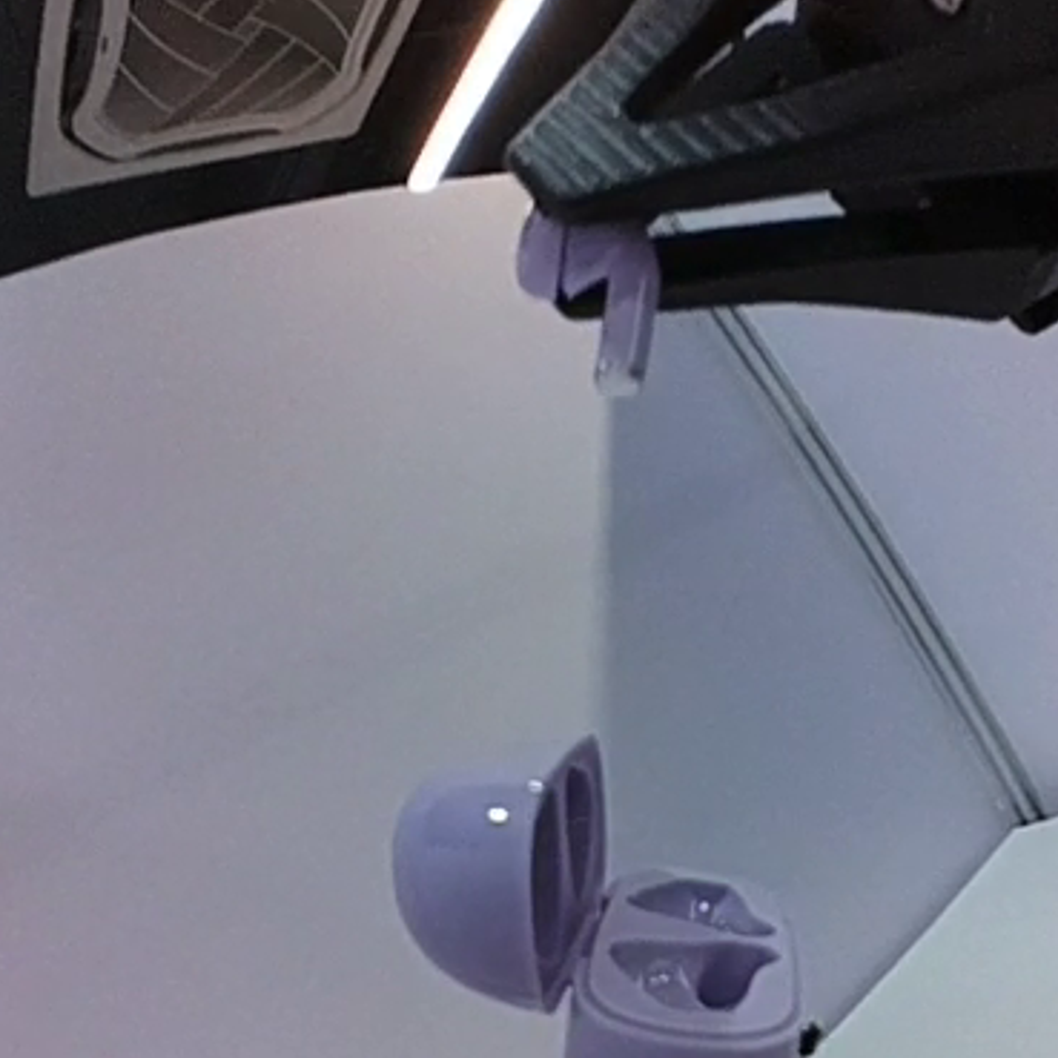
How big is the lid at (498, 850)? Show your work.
Real size ≈ 2.1 cm
Endpoints: (498, 769), (498, 996)
Size in the image = 996 - 769 = 227 px
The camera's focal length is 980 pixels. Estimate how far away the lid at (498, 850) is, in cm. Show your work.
Distance = focal length × real size / size in the image = 980 × 2.1 / 227 = 9.1 cm
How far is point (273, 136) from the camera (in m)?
2.215
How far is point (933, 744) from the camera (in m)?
1.055
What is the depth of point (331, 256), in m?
0.851
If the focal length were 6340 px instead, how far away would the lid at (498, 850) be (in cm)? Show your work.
Distance = focal length × real size / size in the image = 6340 × 2.1 / 227 = 58.7 cm
